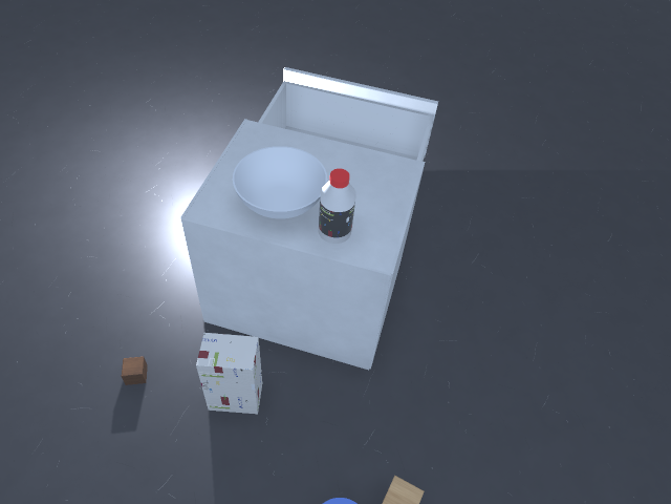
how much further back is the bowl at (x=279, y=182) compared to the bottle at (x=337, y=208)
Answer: 14.0 centimeters
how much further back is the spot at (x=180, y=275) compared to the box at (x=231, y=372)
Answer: 32.0 centimeters
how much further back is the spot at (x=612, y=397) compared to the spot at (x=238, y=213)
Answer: 17.8 centimeters
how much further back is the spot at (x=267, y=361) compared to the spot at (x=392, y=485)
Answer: 19.1 centimeters
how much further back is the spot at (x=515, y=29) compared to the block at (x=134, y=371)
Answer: 97.8 centimeters
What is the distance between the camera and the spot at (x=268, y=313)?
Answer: 108.0 centimeters
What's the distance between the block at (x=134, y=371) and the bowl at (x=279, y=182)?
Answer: 45.2 centimeters
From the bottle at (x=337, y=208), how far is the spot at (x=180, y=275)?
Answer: 54.0 centimeters
